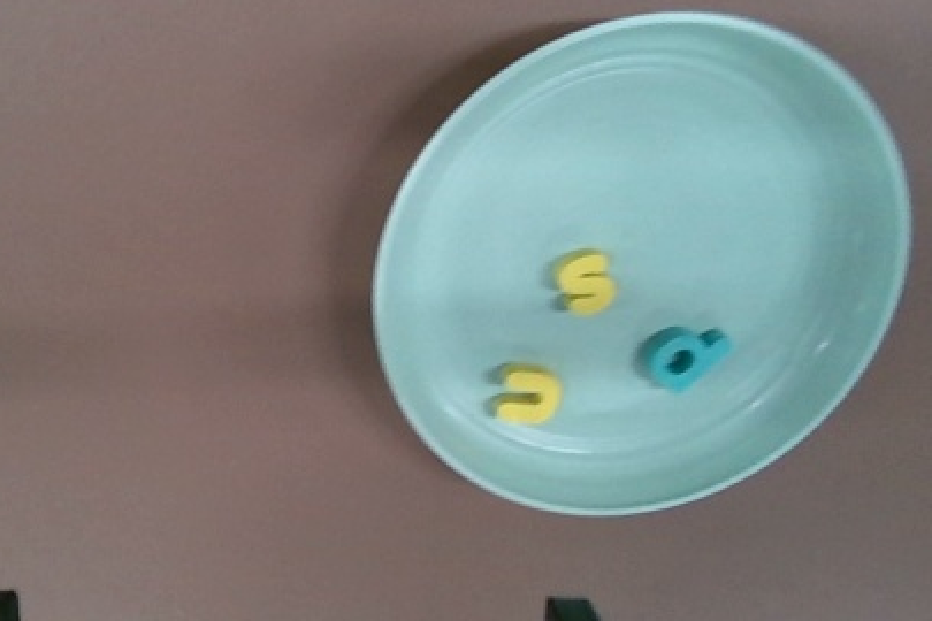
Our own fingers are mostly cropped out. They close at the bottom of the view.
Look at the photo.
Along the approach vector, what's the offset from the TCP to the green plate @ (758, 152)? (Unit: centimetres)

Around 17.7 centimeters.

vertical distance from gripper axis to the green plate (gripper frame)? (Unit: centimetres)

9.2 centimeters up.

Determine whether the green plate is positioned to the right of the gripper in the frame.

Yep.

